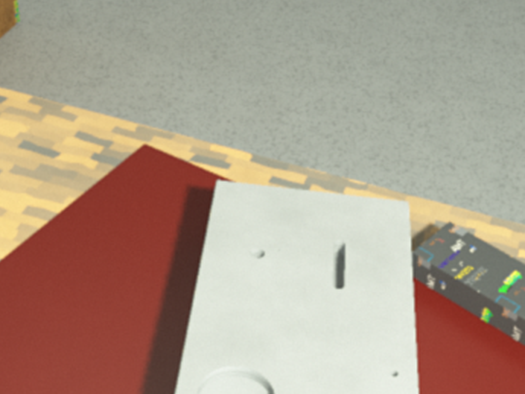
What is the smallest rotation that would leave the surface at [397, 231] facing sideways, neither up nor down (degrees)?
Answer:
90°.
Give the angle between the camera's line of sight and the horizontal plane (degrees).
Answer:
39°.
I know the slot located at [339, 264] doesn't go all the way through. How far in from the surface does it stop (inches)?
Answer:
0.3 inches.
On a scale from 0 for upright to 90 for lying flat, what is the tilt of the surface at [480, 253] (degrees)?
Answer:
90°.
